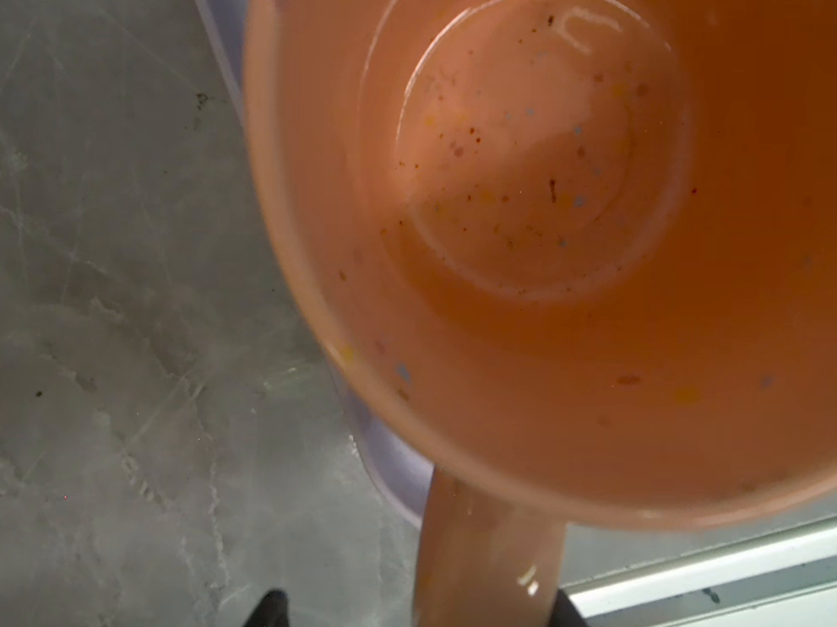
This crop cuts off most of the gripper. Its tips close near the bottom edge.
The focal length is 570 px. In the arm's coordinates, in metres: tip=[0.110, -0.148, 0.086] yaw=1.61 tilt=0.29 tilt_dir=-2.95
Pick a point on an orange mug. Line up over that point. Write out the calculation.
Orange mug: at (633, 184)
Spot straight below the gripper: (417, 621)
Gap right in the picture ≈ 0.049 m
Gap up in the picture ≈ 0.067 m
Picture right, in the arm's axes = (cos(yaw), sin(yaw)) = (cos(1.61), sin(1.61)) = (-0.039, 0.999)
Picture up, in the arm's axes = (-sin(yaw), cos(yaw)) = (-0.999, -0.039)
Move = gap right · picture right + gap up · picture up = 0.049 · (-0.039, 0.999) + 0.067 · (-0.999, -0.039) = (-0.069, 0.046) m
Target = tip + move = (0.110, -0.148) + (-0.069, 0.046) = (0.041, -0.102) m
Distance to move = √((-0.069)² + 0.046²) = 0.083 m
Lined up before moving (within 0.02 m)? 0.083 ≥ 0.02, so no
